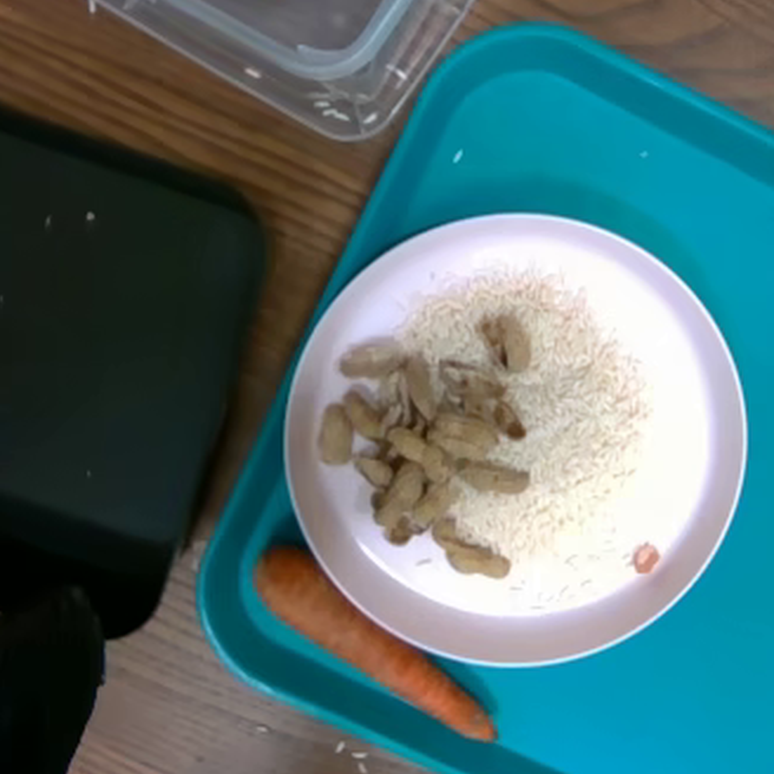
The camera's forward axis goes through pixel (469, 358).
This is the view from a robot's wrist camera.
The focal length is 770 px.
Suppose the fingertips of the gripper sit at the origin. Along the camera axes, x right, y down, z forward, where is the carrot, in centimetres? (-6.6, 6.2, 21.7)
